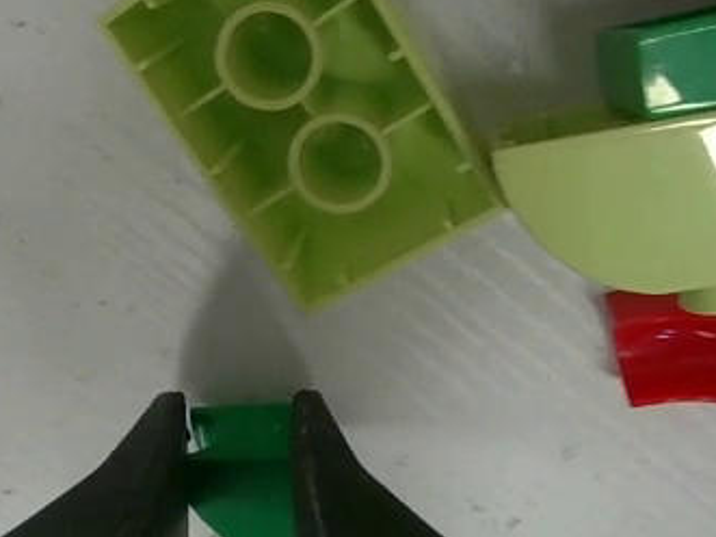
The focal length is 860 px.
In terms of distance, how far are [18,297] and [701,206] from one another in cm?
11.0

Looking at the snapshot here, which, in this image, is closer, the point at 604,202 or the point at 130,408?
the point at 604,202

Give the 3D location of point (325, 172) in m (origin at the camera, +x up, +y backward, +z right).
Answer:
(0.013, -0.113, -0.004)

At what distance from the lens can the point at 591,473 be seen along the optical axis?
151 mm

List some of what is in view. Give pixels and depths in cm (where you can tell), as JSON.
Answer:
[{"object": "upturned lime brick", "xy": [303, 176], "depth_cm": 11.0}, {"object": "green brick", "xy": [254, 522]}]

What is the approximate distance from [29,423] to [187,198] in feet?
0.193

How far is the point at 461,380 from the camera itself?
0.145 metres

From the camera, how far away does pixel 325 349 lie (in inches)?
5.72

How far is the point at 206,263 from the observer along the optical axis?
140 millimetres

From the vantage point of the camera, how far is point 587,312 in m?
0.138

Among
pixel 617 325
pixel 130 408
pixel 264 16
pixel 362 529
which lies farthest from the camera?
pixel 130 408

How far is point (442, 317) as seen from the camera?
141 millimetres

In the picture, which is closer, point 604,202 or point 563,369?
point 604,202

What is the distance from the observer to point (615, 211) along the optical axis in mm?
95

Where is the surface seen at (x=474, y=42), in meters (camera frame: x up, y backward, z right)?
(0.031, -0.122, 0.016)

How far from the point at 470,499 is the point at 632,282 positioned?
70mm

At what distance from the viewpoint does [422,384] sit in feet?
0.481
